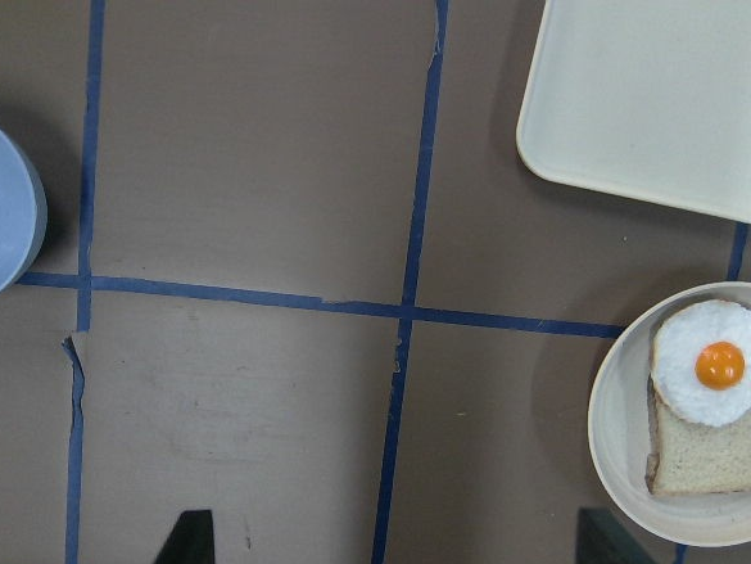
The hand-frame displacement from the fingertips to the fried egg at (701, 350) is 9.5 inches to the right, 0.1 inches up and 10.3 inches forward.
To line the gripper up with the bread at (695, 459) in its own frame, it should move 9.9 inches to the right and 3.3 inches down.
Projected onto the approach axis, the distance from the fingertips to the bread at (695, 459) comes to 10.8 inches.
